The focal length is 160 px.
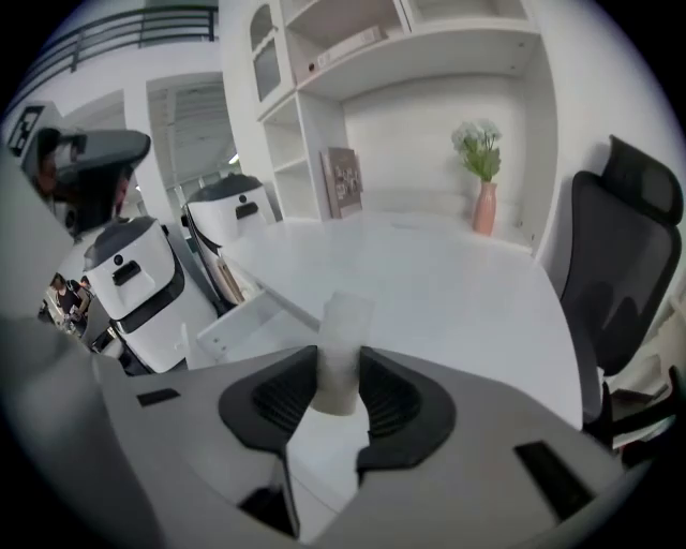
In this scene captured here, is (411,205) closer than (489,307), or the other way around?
(489,307)

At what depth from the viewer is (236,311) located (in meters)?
0.337

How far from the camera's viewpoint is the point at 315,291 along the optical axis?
28.3cm

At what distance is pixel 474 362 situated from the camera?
13.5 centimetres

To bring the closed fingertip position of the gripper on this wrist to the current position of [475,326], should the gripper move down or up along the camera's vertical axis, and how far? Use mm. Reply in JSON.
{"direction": "down", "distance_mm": 22}

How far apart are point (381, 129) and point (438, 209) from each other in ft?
1.300

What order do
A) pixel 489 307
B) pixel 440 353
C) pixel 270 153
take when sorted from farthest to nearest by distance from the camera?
pixel 270 153
pixel 489 307
pixel 440 353

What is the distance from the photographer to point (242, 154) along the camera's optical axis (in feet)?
3.897

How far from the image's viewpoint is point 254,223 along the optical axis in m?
1.010

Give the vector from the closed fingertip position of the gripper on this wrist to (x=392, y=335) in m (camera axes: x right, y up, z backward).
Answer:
(0.070, -0.028, -0.082)

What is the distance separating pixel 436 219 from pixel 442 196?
110 mm

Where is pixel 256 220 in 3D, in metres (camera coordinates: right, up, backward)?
(-0.588, 0.339, -1.015)

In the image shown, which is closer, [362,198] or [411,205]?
[411,205]

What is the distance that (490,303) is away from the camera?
19.2 centimetres

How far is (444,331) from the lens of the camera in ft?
0.580

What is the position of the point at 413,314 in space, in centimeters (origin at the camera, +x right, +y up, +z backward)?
(9.8, -6.2, -20.8)

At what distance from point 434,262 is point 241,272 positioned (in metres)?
0.522

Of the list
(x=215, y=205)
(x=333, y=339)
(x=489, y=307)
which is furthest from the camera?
(x=215, y=205)

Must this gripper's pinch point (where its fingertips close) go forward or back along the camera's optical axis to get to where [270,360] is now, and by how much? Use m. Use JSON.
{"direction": "back", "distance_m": 0.026}

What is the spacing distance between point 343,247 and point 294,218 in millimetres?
466

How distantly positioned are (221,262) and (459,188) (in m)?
1.067

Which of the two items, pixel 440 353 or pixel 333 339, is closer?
pixel 333 339

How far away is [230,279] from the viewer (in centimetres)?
70.3

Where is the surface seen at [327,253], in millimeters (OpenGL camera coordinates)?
(-37, 40, -402)

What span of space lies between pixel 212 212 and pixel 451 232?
45.18 inches

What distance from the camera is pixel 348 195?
0.662m

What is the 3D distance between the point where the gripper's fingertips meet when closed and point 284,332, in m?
0.312
